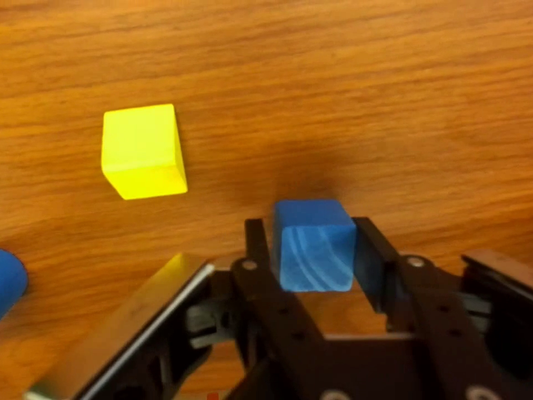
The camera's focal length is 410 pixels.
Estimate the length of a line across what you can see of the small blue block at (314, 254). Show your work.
Real span ≈ 4.0 cm
Opposite edges: (314, 199), (314, 291)
Span in the image = 291 − 199 = 92 px
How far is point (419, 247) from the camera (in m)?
0.195
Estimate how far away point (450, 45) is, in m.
0.164
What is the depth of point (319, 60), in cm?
16.5
